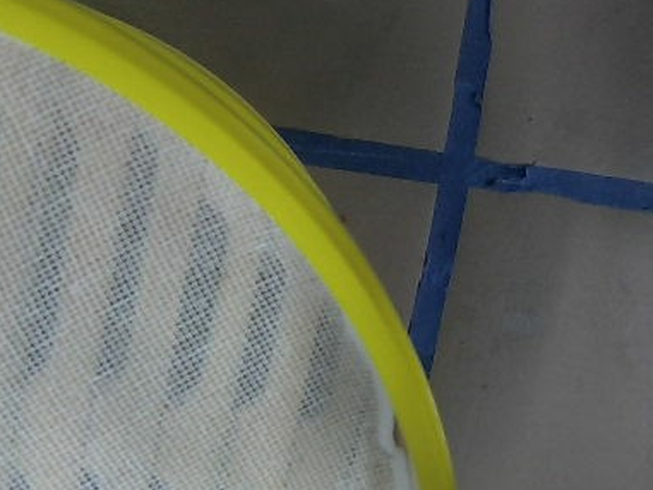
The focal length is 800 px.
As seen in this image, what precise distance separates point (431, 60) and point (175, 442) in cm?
13.7

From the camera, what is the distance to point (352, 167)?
0.246 meters

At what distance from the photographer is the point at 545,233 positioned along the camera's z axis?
26.0cm

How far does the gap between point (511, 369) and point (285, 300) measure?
132 mm

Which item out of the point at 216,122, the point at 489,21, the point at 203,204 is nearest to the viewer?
the point at 216,122

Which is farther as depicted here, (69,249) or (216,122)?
(69,249)

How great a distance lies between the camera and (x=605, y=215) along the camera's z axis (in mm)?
262

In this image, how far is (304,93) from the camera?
240mm

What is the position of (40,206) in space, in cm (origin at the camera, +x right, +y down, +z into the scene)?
(-5.4, -0.7, 15.5)

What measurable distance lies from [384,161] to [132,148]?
11.1 centimetres

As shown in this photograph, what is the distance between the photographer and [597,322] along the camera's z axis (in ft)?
0.884

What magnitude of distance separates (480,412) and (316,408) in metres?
0.115

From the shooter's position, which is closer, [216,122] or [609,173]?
[216,122]

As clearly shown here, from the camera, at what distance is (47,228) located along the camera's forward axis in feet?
0.515

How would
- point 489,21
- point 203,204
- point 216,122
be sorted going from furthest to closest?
point 489,21 → point 203,204 → point 216,122

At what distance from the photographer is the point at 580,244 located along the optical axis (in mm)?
262

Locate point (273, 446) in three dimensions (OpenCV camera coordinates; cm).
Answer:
(-1.2, 4.5, 17.6)

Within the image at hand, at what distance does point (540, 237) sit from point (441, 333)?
0.046m

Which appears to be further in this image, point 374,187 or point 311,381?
point 374,187

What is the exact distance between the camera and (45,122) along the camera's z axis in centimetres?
15.0

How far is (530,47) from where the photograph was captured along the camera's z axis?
246 millimetres

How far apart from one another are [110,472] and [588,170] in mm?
173

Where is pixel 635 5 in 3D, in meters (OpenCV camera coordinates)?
(0.097, -0.075, 0.248)
